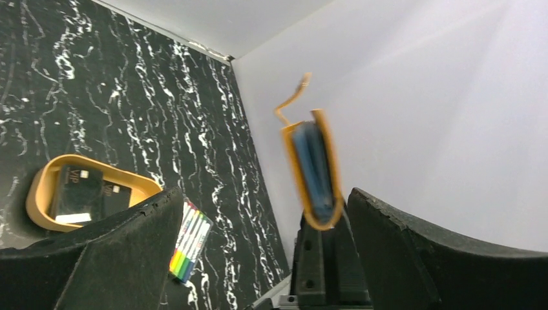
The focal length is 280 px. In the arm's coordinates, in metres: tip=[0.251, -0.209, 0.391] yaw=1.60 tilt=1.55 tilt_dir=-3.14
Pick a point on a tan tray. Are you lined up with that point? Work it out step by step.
Tan tray: pixel (145, 187)
Where the gripper would land if lowered vertically: left of the image
Error right in the image ≈ 0.125 m
Error up in the image ≈ 0.187 m
Image right, in the arm's axes = (cos(yaw), sin(yaw)) = (cos(1.60), sin(1.60)) = (-0.029, 1.000)
Image up, in the arm's axes = (-sin(yaw), cos(yaw)) = (-1.000, -0.029)
Move = error right × image right + error up × image up = 0.125 × (-0.029, 1.000) + 0.187 × (-1.000, -0.029) = (-0.191, 0.120) m
Goal = tip + move = (0.251, -0.209) + (-0.191, 0.120) = (0.060, -0.089) m
Length of the move = √((-0.191)² + 0.120²) = 0.226 m
Lined up (within 0.02 m)? 0.226 ≥ 0.02, so no
